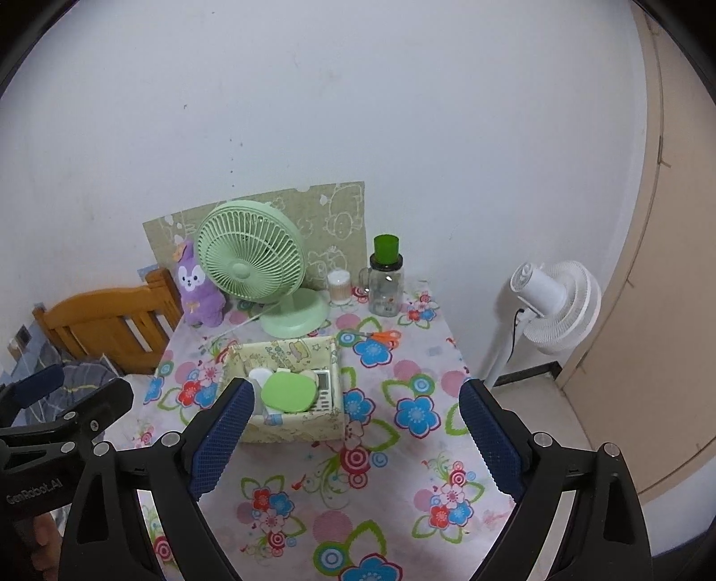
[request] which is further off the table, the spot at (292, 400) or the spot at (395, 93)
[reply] the spot at (395, 93)
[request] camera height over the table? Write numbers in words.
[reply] forty-three centimetres
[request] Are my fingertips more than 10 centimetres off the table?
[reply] yes
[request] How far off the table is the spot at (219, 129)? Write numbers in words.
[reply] forty-six centimetres
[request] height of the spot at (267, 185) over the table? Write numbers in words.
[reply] thirty centimetres
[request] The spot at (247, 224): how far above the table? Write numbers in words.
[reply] twenty-nine centimetres
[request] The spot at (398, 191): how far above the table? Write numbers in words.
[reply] twenty-five centimetres
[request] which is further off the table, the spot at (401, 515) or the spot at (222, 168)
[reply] the spot at (222, 168)
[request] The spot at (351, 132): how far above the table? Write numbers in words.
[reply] forty centimetres
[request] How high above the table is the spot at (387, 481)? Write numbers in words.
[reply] zero centimetres
